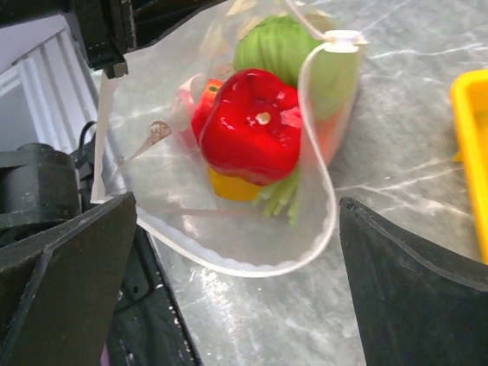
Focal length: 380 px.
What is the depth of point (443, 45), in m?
0.393
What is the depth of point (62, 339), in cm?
9.3
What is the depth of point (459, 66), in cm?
38.2
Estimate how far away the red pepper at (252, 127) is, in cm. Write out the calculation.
True size ≈ 6.5 cm
Endpoints: (213, 104), (299, 155)
Apparent size = √((299 − 213)² + (155 − 104)²) = 100 px
Distance = focal length × true size ÷ apparent size = 380 × 6.5 ÷ 100 = 24.7 cm
